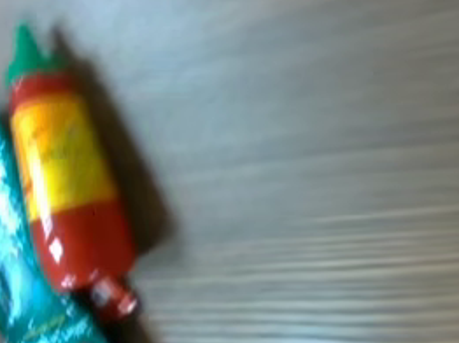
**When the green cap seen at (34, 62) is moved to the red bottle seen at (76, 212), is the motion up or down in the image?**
down

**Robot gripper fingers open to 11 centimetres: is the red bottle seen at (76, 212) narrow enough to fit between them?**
yes

